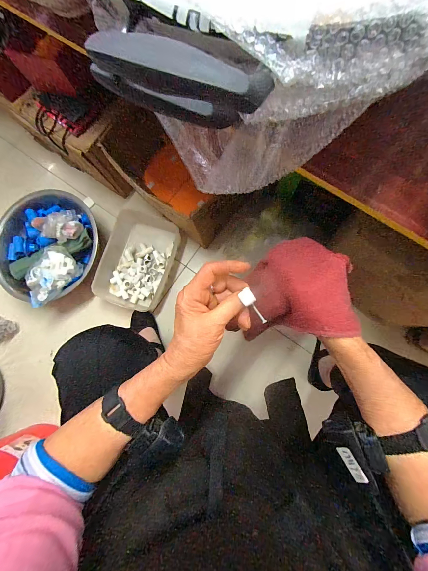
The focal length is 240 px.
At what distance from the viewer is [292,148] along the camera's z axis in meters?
0.223

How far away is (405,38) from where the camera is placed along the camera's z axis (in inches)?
5.07

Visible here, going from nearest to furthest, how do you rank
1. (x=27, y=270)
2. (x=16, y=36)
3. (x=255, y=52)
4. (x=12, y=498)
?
(x=255, y=52), (x=12, y=498), (x=16, y=36), (x=27, y=270)

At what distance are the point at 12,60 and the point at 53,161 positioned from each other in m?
0.431

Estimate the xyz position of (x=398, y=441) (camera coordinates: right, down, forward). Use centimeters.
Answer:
(17.7, 15.0, 23.5)

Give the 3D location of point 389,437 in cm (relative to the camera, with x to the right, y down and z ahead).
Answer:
(17.2, 14.9, 23.9)

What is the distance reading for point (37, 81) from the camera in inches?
23.32

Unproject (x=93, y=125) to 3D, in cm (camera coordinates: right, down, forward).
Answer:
(-30.2, -40.1, 61.3)

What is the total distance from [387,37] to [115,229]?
76.7cm

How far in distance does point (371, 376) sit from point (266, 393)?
39.3 cm

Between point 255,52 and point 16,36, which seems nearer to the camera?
point 255,52

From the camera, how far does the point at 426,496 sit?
0.730 ft

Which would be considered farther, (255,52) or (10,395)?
(10,395)

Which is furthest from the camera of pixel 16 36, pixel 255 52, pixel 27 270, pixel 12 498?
pixel 27 270

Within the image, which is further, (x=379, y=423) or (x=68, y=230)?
(x=68, y=230)

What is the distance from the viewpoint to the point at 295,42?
13.8 centimetres

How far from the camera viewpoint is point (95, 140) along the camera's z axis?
0.621 meters

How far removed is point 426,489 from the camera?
0.221 metres

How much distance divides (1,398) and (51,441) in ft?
2.558

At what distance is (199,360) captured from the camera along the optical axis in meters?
0.257

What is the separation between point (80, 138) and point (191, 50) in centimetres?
63.6

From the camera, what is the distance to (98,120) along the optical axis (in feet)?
2.010

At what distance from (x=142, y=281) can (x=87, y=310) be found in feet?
0.735
